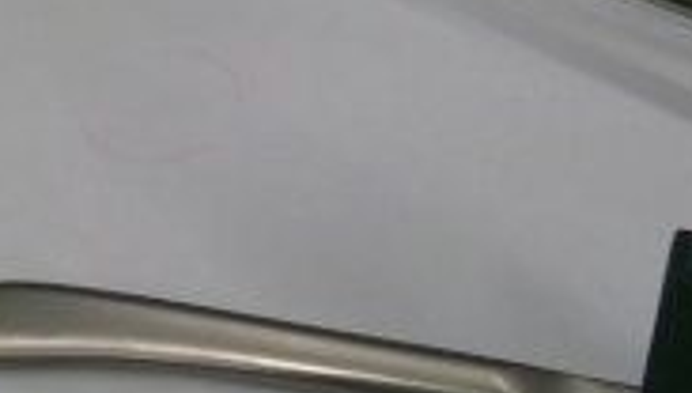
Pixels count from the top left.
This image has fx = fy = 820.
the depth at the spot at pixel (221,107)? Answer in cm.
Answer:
The distance between the lens and the spot at pixel (221,107) is 19.5 centimetres.
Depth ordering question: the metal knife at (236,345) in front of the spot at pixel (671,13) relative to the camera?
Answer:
yes
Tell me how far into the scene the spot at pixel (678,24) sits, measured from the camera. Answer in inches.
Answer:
The spot at pixel (678,24) appears at a camera distance of 8.2 inches.
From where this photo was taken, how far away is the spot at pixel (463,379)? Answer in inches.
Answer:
The camera sees the spot at pixel (463,379) at a depth of 5.7 inches.
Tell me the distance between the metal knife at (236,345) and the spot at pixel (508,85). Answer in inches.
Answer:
A straight line from the metal knife at (236,345) to the spot at pixel (508,85) would be 3.5 inches long.
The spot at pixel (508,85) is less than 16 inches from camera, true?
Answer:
yes
